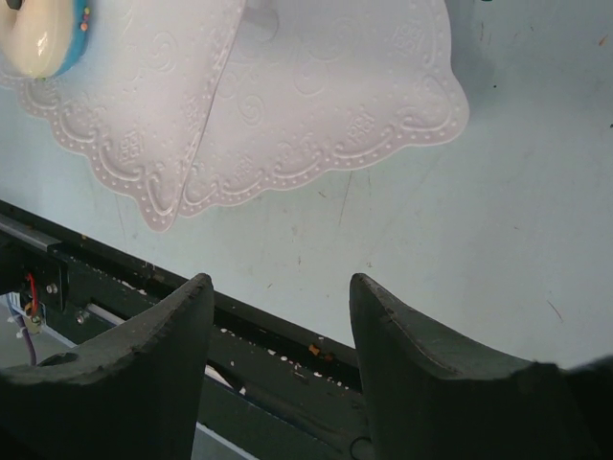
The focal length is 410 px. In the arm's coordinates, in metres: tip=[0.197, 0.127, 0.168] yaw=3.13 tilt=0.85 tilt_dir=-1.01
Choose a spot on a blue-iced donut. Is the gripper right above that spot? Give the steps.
Blue-iced donut: at (39, 26)
Where the gripper would land: (406, 215)
Offset right in the image ≈ -0.141 m
Offset up in the image ≈ 0.108 m
Image right, in the arm's axes = (cos(yaw), sin(yaw)) = (cos(3.13), sin(3.13)) = (-1.000, 0.012)
Image up, in the arm's axes = (-sin(yaw), cos(yaw)) = (-0.012, -1.000)
Move = offset right × image right + offset up × image up = -0.141 × (-1.000, 0.012) + 0.108 × (-0.012, -1.000) = (0.140, -0.110) m
Target = tip + move = (0.197, 0.127) + (0.140, -0.110) = (0.337, 0.017) m
Distance to move = √(0.140² + (-0.110)²) = 0.178 m
Lined up (within 0.02 m)? 0.178 ≥ 0.02, so no
